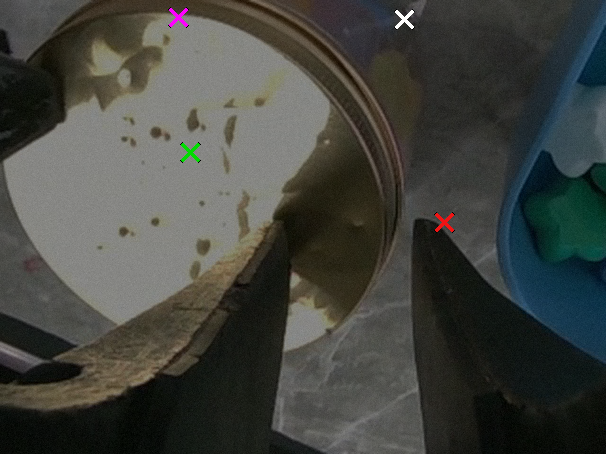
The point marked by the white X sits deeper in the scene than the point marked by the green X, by 1.3 inches.
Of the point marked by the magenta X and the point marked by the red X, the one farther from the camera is the point marked by the red X.
